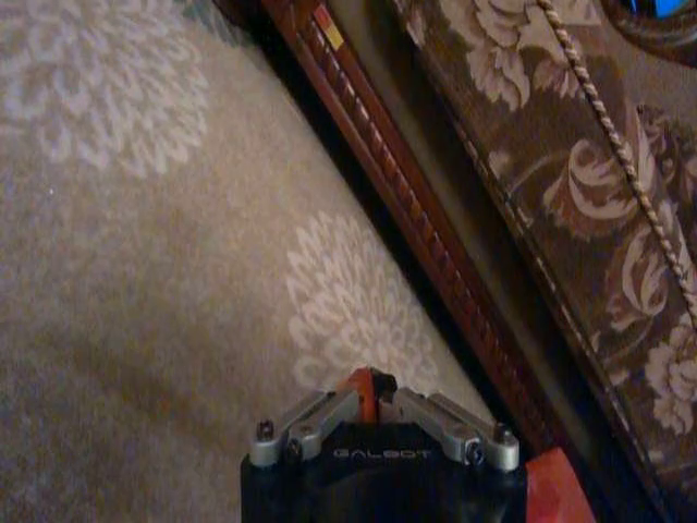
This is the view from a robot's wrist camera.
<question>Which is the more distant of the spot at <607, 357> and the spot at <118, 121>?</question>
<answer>the spot at <607, 357></answer>
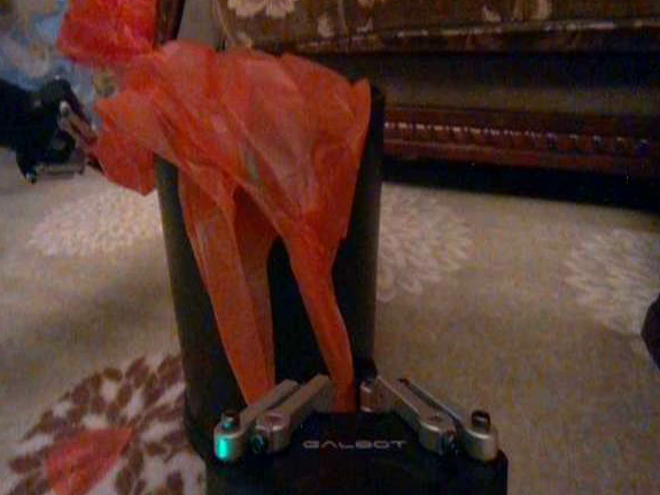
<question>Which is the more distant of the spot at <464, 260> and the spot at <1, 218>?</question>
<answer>the spot at <1, 218></answer>
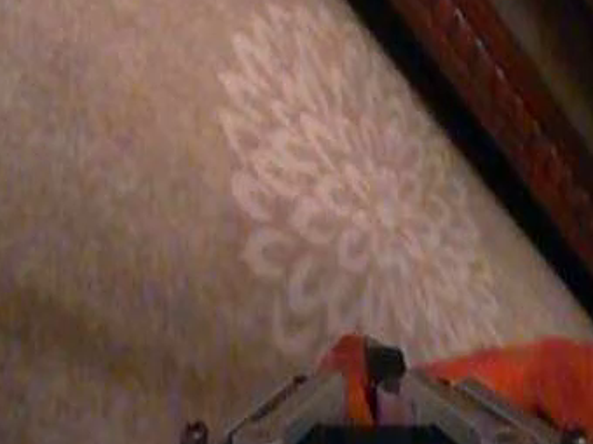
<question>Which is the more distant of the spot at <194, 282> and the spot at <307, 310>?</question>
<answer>the spot at <307, 310></answer>
